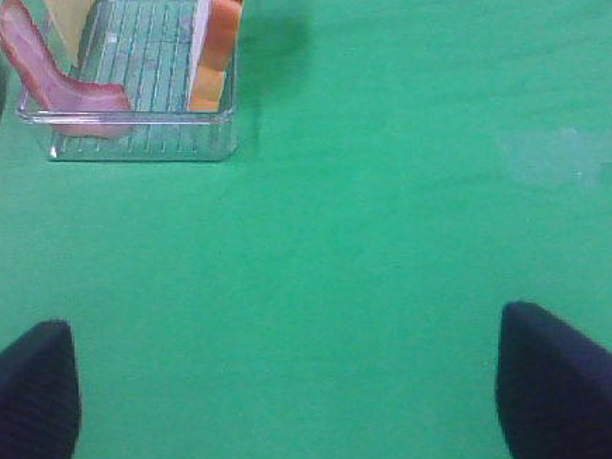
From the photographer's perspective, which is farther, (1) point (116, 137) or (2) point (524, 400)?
(1) point (116, 137)

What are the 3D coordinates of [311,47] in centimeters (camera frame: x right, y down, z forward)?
(0.4, -13.8, 52.7)

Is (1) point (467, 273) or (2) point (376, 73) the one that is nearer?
(1) point (467, 273)

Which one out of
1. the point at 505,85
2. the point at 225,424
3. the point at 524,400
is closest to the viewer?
the point at 524,400

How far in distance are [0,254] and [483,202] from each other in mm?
294

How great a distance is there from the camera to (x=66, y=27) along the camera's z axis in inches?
19.24

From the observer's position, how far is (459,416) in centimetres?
36.8

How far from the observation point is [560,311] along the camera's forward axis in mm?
405

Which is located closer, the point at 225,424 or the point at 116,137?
the point at 225,424

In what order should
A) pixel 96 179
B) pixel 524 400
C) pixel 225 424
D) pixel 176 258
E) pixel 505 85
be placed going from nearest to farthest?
pixel 524 400
pixel 225 424
pixel 176 258
pixel 96 179
pixel 505 85

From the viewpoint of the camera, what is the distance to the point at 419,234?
43.1 centimetres

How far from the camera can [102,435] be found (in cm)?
35.3

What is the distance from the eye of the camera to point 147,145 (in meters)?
0.456

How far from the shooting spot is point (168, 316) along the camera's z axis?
0.391m

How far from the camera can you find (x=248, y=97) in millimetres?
493

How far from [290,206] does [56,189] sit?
14.8 centimetres

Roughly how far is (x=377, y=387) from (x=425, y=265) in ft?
0.271

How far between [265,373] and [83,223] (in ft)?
0.482

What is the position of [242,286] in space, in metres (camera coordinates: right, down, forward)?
(-0.036, 0.032, 0.404)

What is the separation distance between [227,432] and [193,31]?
300 mm

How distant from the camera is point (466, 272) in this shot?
41.7cm

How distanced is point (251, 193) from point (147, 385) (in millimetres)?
136

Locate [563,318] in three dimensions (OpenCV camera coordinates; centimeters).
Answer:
(3.9, 1.3, 11.0)
